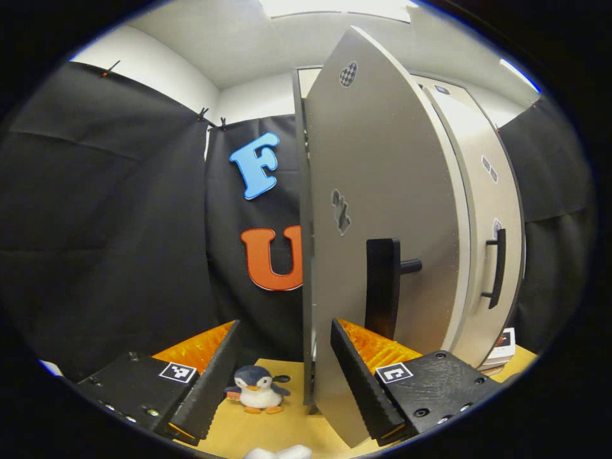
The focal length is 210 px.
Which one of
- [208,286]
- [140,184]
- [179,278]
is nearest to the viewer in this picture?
[140,184]

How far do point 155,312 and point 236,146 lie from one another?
39.10 inches

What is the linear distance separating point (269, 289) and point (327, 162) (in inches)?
31.08

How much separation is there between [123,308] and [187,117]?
99.7cm

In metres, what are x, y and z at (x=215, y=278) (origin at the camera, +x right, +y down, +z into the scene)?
(-0.450, 0.282, 0.917)

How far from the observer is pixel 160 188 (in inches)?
25.44

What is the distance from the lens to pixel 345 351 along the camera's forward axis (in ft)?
0.327

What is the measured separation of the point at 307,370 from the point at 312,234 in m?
0.313

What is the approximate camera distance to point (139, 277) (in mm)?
530

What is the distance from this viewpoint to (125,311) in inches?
17.38

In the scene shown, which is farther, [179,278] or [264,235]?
[264,235]

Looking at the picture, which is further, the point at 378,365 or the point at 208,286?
the point at 208,286

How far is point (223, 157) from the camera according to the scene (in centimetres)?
97.1

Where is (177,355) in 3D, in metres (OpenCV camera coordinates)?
(-0.064, 0.074, 0.069)

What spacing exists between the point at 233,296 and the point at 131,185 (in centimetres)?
74.0

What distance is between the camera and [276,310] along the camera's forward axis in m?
0.897

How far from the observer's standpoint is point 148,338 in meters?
0.489

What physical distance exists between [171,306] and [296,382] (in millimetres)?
632

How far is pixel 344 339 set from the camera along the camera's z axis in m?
0.107

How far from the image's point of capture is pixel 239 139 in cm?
97.1

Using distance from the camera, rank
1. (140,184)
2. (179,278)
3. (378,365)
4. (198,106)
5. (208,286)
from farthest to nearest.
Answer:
(198,106)
(208,286)
(179,278)
(140,184)
(378,365)

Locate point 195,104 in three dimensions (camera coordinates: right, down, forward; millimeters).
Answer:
(-932, -1254, 1267)

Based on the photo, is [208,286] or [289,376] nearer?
[289,376]
